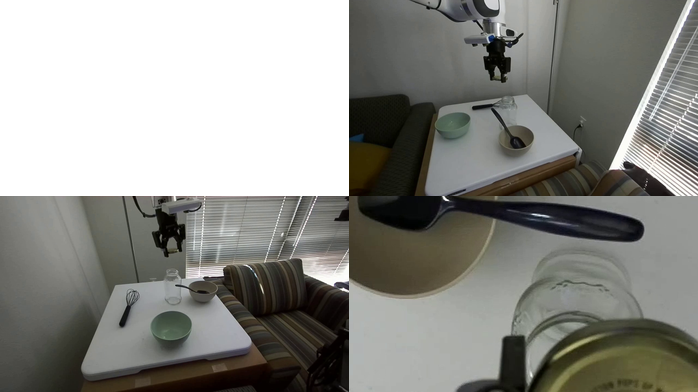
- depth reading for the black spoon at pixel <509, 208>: 32.1 centimetres
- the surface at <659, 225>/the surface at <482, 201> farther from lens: the surface at <659, 225>
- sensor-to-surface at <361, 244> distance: 40.1 centimetres
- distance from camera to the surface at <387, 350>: 46.1 centimetres
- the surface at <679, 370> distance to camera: 14.4 centimetres
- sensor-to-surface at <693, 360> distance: 14.4 centimetres
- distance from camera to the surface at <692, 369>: 14.4 centimetres
